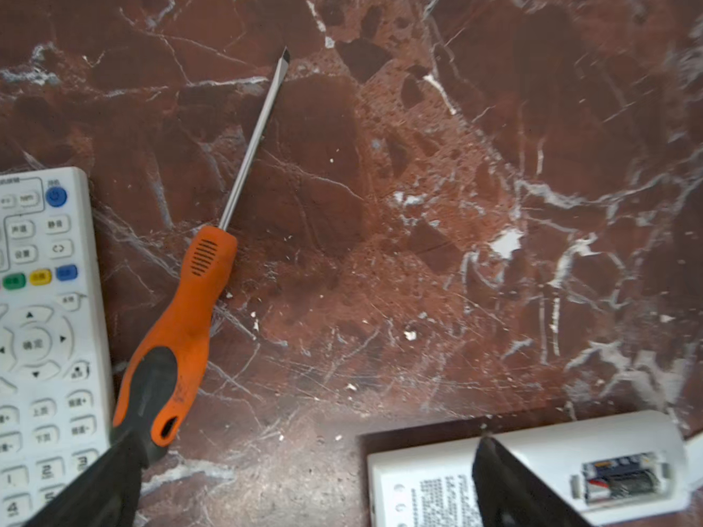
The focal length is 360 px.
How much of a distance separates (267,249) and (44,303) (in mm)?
103

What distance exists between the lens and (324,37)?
0.197 meters

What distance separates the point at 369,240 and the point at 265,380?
0.090m

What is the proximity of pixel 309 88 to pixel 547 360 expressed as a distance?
0.202 metres

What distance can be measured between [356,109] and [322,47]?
0.038m

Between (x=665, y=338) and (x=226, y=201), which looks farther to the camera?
(x=665, y=338)

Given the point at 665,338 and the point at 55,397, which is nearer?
the point at 55,397

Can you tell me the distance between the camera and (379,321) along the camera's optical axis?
0.662ft

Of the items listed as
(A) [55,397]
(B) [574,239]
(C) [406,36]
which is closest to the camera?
(A) [55,397]

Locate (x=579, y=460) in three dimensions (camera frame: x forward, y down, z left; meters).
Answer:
(0.211, 0.098, -0.120)

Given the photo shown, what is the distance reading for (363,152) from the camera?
20.2 cm

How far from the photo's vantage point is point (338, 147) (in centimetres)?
19.8

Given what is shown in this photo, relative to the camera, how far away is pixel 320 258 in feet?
0.635

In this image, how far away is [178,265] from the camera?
0.571 feet

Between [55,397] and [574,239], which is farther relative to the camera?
[574,239]

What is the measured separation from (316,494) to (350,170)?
0.164 metres

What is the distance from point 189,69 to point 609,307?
27.8cm

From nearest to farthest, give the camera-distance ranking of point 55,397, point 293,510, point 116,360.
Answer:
point 55,397 → point 116,360 → point 293,510

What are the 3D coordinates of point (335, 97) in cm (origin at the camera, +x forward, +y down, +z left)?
(19.8, -8.7, 1.0)

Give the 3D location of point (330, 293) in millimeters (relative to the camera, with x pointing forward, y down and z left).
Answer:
(195, 15, 13)

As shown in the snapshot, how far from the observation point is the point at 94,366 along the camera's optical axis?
0.147m

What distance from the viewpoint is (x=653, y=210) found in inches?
10.01

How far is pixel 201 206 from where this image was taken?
0.177m
